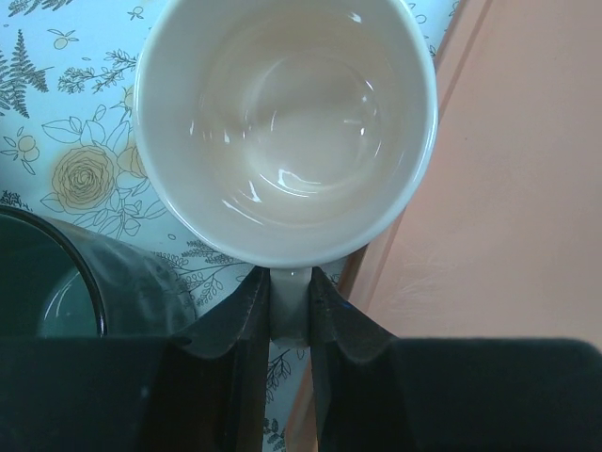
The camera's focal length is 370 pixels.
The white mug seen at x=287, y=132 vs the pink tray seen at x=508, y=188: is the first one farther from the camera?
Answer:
Nope
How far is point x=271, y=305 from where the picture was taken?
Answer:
Around 12.7 cm
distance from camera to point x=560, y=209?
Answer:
Around 16.7 cm
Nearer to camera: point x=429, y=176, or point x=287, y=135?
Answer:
Point x=287, y=135
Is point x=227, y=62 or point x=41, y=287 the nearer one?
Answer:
Point x=227, y=62
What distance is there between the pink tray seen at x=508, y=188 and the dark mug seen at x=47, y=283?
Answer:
Around 21.5 cm
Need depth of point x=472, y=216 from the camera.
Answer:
Around 17.0 cm
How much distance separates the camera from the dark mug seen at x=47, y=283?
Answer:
Around 16.3 cm
